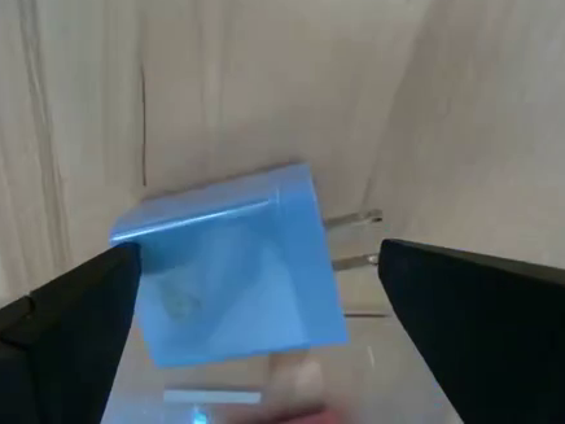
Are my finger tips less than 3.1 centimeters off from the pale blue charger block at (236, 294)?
yes

